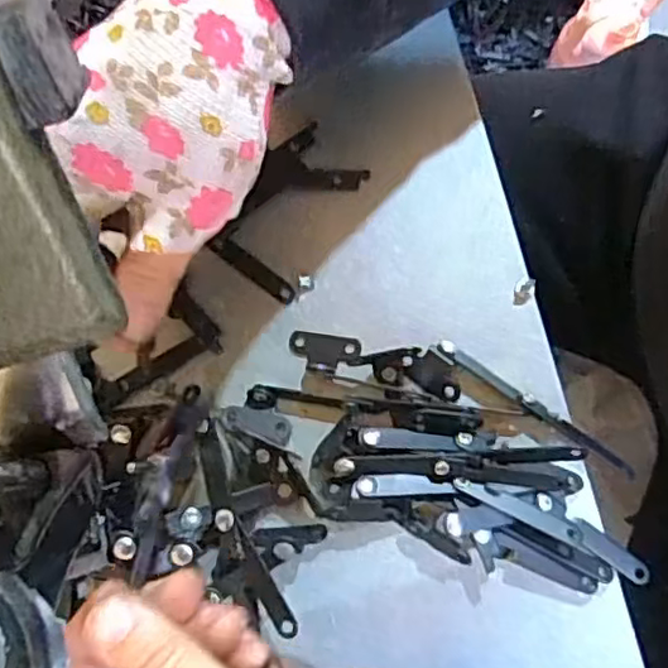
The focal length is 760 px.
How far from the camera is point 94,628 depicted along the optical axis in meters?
0.225

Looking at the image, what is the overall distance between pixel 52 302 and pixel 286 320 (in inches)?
6.52

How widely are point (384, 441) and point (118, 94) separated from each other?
0.507 feet

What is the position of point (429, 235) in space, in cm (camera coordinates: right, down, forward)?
(4.1, -4.2, 31.9)

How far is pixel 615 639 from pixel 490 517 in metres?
0.065

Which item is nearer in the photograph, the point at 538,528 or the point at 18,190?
the point at 18,190

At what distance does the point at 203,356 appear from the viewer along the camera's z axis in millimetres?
320

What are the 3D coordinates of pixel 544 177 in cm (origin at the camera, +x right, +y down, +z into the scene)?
(14.1, -10.5, 49.9)

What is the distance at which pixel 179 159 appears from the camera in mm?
226

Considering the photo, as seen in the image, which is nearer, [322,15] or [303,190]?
[322,15]

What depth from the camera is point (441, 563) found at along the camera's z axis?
0.981 feet

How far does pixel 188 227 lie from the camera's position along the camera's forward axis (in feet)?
0.783

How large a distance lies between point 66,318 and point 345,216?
7.12 inches

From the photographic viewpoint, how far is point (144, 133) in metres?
0.220

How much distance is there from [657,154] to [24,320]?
1.391ft

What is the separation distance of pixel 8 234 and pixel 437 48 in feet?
0.758

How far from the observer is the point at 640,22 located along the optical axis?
844mm

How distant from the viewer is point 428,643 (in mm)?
296

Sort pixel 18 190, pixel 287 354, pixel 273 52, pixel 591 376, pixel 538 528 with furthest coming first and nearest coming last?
pixel 591 376 > pixel 287 354 > pixel 538 528 > pixel 273 52 > pixel 18 190

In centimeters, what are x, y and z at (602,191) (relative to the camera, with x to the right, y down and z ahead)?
(17.8, -9.4, 49.4)

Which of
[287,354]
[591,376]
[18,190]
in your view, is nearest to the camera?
[18,190]

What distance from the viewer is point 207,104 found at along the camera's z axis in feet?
0.734

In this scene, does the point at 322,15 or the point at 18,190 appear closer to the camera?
the point at 18,190
